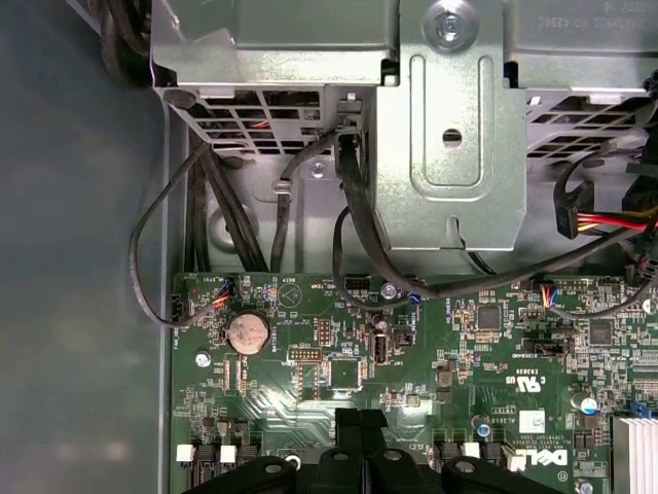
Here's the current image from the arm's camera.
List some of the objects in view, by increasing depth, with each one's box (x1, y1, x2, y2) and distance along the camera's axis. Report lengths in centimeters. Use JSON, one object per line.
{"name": "metal drive bracket", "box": [375, 0, 526, 250], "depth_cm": 12.9}
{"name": "black cable", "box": [339, 136, 636, 297], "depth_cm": 13.8}
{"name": "black cable connector", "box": [553, 152, 599, 240], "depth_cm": 16.8}
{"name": "black cable", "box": [270, 131, 336, 273], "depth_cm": 17.9}
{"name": "black cable", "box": [548, 281, 652, 321], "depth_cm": 19.9}
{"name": "black cable", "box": [332, 208, 409, 311], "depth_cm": 20.7}
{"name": "green circuit board", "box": [171, 274, 658, 494], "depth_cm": 20.8}
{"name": "black cable", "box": [205, 152, 269, 273], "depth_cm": 21.3}
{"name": "black cable", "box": [467, 252, 497, 276], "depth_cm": 21.4}
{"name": "black cable", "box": [202, 156, 258, 272], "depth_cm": 21.8}
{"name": "black cable", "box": [183, 166, 197, 273], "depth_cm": 21.9}
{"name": "black cable", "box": [192, 166, 211, 273], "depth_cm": 22.2}

